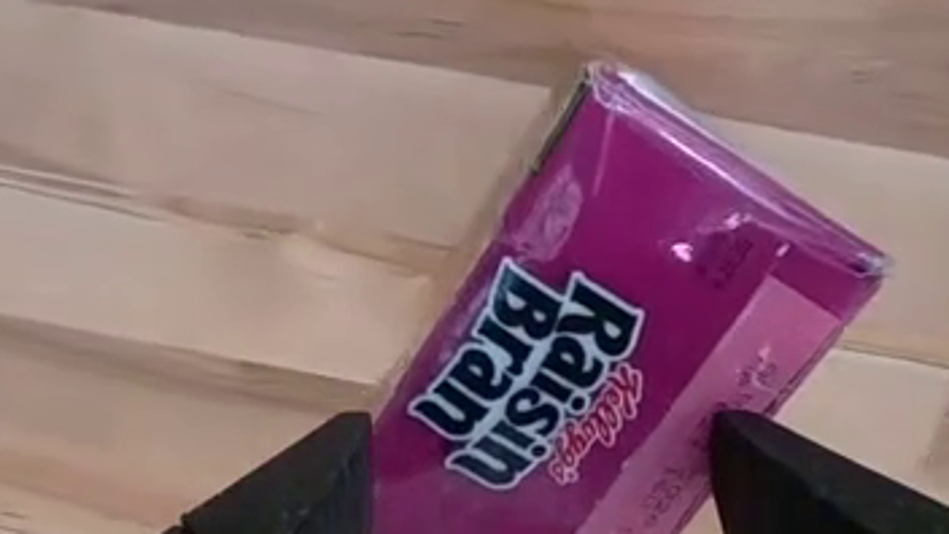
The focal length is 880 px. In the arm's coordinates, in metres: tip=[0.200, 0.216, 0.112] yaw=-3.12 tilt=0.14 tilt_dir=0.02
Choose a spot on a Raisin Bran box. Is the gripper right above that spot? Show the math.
Raisin Bran box: pixel (661, 289)
Going straight down, the gripper lands at: (555, 443)
Error right in the image ≈ 0.011 m
Error up in the image ≈ 0.020 m
Image right, in the arm's axes = (cos(yaw), sin(yaw)) = (cos(-3.12), sin(-3.12)) = (-1.000, -0.022)
Image up, in the arm's axes = (-sin(yaw), cos(yaw)) = (0.022, -1.000)
Move = error right × image right + error up × image up = 0.011 × (-1.000, -0.022) + 0.020 × (0.022, -1.000) = (-0.011, -0.020) m
Goal = tip + move = (0.200, 0.216) + (-0.011, -0.020) = (0.189, 0.196) m
Length of the move = √((-0.011)² + (-0.020)²) = 0.023 m
Lined up (within 0.02 m)? 0.023 ≥ 0.02, so no
